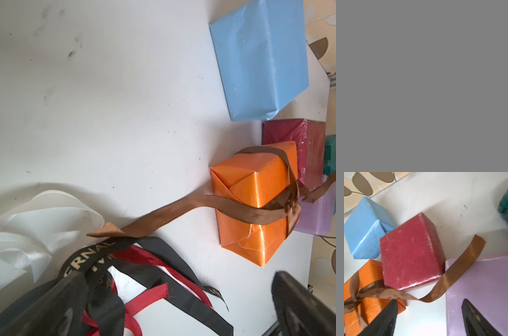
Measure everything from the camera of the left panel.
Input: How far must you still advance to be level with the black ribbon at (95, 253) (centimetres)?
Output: About 5.2cm.
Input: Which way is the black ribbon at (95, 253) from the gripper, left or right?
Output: Left.
